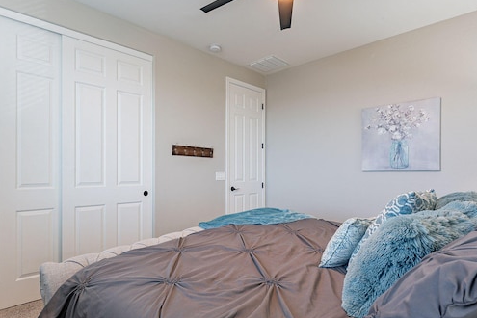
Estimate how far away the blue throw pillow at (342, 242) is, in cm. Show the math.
Endpoints: (318, 266), (373, 218)
Real size ~ 32.7 cm
Size in the image = sqrt((373 - 318)**2 + (266 - 218)**2) = 73 px
Focal length ~ 270 px
Depth = focal length * real size / size in the image = 270 * 32.7 / 73 = 120.9 cm
